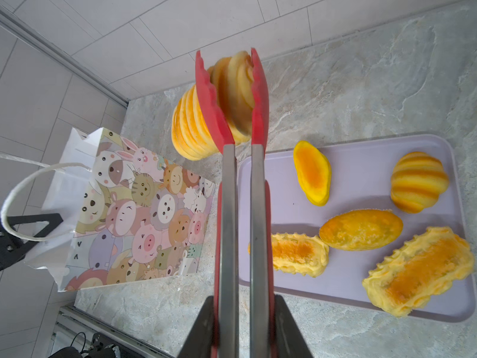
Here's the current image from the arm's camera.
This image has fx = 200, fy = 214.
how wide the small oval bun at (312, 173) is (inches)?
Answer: 2.4 in
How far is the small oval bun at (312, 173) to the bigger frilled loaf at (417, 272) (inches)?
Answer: 7.9 in
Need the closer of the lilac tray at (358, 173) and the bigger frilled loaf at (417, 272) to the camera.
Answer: the bigger frilled loaf
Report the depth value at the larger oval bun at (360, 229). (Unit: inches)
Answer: 12.1 in
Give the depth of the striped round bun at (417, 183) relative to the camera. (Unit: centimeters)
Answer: 29.7 cm
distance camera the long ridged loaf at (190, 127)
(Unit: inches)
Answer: 5.8 in
